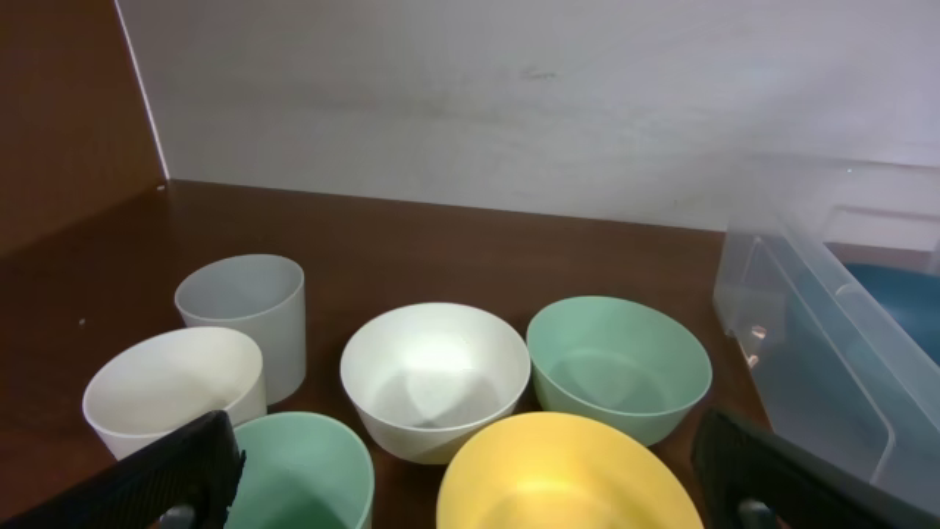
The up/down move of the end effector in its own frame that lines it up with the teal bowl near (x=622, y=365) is 158 millimetres down.
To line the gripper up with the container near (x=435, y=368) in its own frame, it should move 27 millimetres left and 151 millimetres down.
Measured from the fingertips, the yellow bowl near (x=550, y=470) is 194 millimetres away.
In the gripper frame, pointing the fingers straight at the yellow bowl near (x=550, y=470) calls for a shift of 44 millimetres right and 148 millimetres down.
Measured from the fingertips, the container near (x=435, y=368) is 263 millimetres away.
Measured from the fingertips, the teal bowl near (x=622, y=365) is 298 millimetres away.
